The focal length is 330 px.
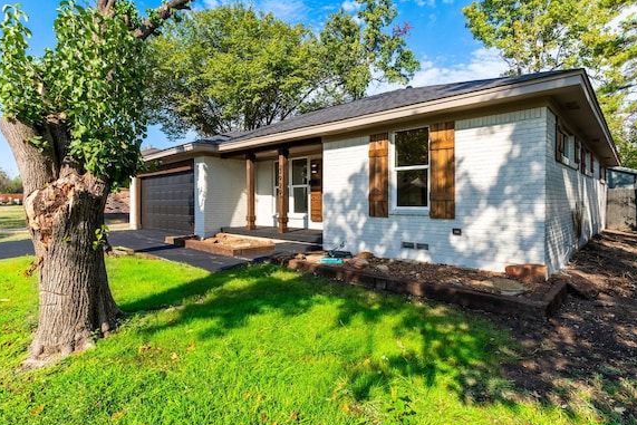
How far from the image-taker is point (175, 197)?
11.2m

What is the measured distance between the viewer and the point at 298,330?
3434 mm

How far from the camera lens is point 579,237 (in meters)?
8.13

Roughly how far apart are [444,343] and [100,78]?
3.96 m

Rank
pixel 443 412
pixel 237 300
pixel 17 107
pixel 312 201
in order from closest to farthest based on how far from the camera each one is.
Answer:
pixel 443 412
pixel 17 107
pixel 237 300
pixel 312 201

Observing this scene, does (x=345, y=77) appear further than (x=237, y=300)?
Yes

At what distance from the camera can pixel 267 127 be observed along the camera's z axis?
10.2 meters

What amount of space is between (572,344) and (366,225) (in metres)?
4.02

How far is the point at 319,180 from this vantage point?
950 cm

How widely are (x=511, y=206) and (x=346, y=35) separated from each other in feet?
65.8

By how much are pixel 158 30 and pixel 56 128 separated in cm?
180

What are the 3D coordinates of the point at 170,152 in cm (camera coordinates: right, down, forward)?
(-467, -189, 1014)

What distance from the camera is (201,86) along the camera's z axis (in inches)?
819

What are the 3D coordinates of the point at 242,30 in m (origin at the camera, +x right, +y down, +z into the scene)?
(-4.68, -11.19, 19.94)

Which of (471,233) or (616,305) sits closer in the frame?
(616,305)

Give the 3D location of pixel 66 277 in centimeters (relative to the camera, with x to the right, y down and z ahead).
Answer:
(-237, 61, 301)

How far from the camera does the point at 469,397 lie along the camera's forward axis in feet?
7.84

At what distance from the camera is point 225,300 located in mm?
4321

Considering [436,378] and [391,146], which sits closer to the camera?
[436,378]

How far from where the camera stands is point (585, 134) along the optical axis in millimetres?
8225

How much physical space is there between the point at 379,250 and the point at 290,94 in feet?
51.2

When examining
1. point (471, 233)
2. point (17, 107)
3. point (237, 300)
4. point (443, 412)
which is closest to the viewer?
point (443, 412)

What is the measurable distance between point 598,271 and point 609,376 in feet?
14.2
